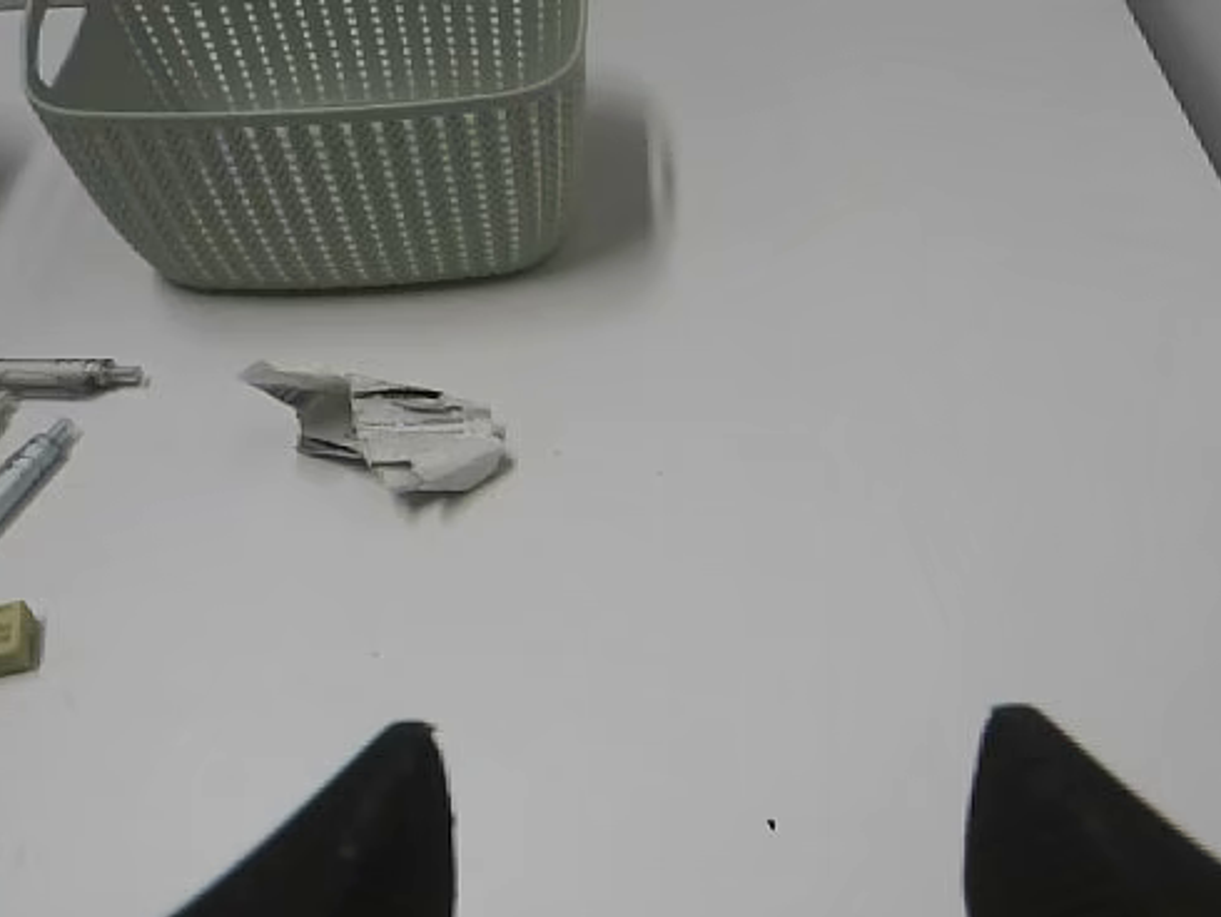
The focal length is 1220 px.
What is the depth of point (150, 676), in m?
0.394
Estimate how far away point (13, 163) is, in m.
0.567
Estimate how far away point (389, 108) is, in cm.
43.3
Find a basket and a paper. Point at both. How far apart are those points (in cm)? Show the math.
Basket: at (265, 143), depth ≈ 44.0 cm
Paper: at (427, 442), depth ≈ 44.7 cm
Difference in the image plane ≈ 11.9 cm
Depth difference = 44.7 - 44.0 = 0.7 cm
Distance = sqrt(difference in the image plane^2 + depth difference^2) = sqrt(11.9^2 + 0.7^2) = 11.9 cm
